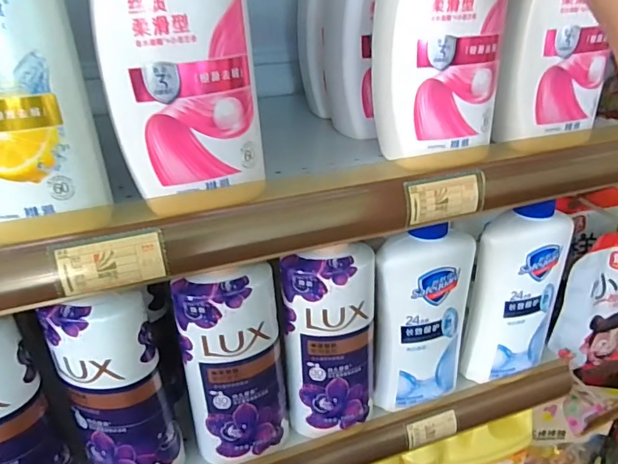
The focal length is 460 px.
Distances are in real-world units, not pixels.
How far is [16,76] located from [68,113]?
0.029 metres

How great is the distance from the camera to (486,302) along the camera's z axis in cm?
47.7

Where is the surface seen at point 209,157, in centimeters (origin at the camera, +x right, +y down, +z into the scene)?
(-6.1, -4.5, 28.0)

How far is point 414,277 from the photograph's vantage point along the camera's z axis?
0.415 metres

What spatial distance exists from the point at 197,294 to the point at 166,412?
0.132 m

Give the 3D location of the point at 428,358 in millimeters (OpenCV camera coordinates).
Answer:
(120, 127, 462)

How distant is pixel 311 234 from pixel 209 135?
0.103m

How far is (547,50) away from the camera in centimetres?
34.0

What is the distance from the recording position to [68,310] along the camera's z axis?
0.335 meters

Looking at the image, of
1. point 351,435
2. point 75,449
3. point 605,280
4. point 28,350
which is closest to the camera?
point 28,350

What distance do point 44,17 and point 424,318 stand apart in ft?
1.211

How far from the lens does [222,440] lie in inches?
16.85

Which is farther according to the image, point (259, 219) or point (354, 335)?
point (354, 335)

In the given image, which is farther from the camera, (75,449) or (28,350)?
(75,449)

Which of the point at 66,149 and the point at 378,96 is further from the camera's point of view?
the point at 378,96

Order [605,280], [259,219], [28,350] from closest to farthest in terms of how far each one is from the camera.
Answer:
[259,219] < [28,350] < [605,280]

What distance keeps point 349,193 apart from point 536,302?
0.266m

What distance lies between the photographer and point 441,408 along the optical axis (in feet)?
1.627

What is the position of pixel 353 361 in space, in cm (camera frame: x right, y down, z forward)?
(4.2, 12.2, 43.2)

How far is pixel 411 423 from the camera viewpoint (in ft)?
1.598

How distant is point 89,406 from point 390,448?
30.1 cm

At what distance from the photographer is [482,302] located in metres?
0.481

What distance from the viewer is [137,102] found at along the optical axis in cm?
25.5
